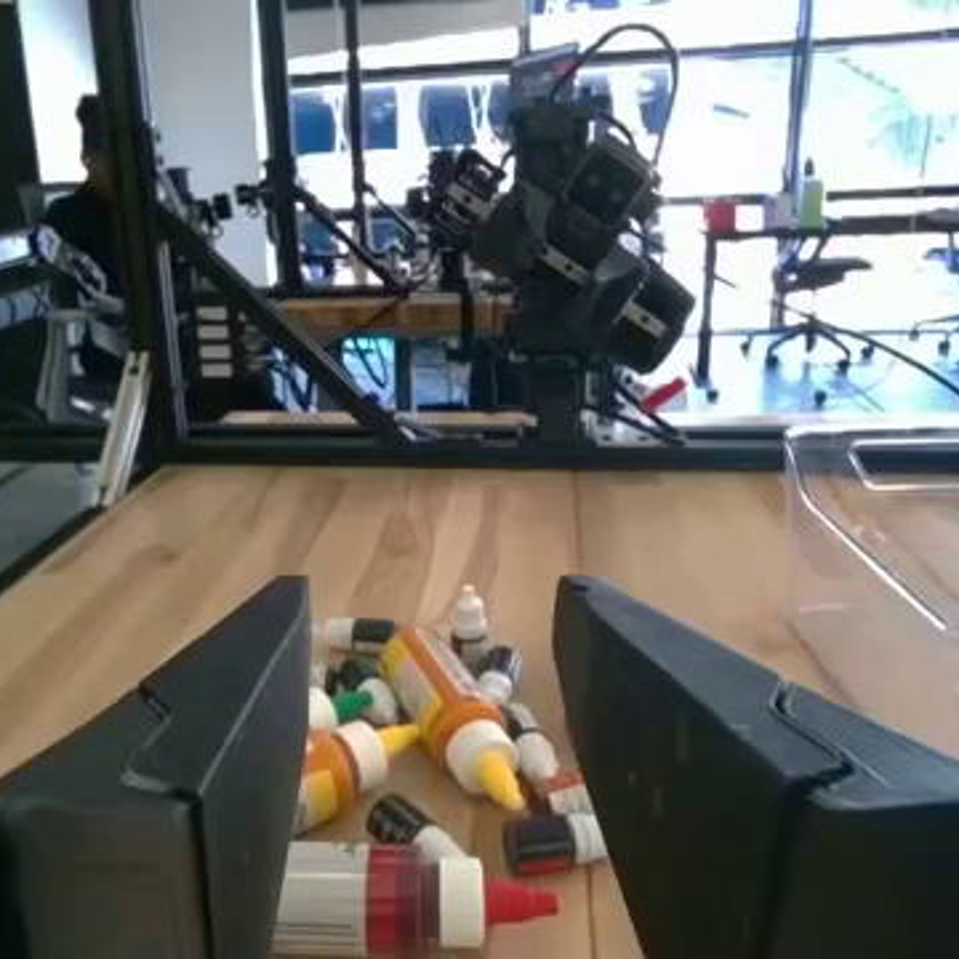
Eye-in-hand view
<question>How far is the white cap seen at [459, 869] located from the orange-labelled bottle seen at [459, 717], in inches?</question>
<answer>Just about 3.3 inches.</answer>
<question>Range to the white cap seen at [459, 869], in inches?</question>
<answer>Its depth is about 11.2 inches.</answer>
<question>distance from camera to the orange-labelled bottle seen at [459, 717], in inches?</question>
<answer>Roughly 14.4 inches from the viewpoint.</answer>
<question>Ignore everything else; how wide is the orange-labelled bottle seen at [459, 717], in inches?</question>
<answer>I'd estimate 1.2 inches.</answer>
